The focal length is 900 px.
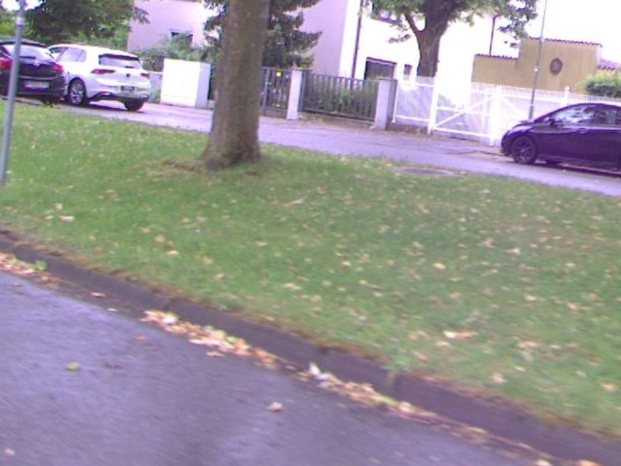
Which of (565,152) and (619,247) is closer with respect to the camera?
(619,247)

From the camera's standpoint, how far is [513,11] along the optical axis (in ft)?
80.6

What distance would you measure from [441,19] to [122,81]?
9.56 meters

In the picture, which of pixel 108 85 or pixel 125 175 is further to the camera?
pixel 108 85

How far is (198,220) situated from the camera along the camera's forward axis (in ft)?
29.9

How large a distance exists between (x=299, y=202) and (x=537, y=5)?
1878 centimetres

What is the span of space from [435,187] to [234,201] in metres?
2.50

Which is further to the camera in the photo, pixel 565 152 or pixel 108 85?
pixel 108 85

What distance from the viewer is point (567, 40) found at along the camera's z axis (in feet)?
94.1

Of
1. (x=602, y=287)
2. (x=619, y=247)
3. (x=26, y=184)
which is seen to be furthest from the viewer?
(x=26, y=184)

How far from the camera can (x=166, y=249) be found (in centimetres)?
807

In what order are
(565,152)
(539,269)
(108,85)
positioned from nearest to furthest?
(539,269)
(565,152)
(108,85)

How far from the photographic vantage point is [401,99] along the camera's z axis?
27394mm

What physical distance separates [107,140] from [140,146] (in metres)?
0.74

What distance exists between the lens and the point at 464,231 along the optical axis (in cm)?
869

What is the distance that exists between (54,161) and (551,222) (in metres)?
6.17

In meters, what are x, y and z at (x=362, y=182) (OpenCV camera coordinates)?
(0.64, -0.57, 11.04)

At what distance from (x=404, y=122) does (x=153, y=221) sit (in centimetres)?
1913

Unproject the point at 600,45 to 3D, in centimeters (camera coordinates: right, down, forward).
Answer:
(931, -582, 2797)

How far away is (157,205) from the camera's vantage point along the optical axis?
960 cm

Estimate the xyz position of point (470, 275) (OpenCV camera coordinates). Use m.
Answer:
(1.29, 0.34, 7.28)

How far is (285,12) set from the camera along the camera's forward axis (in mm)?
35765

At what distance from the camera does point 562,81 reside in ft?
94.7
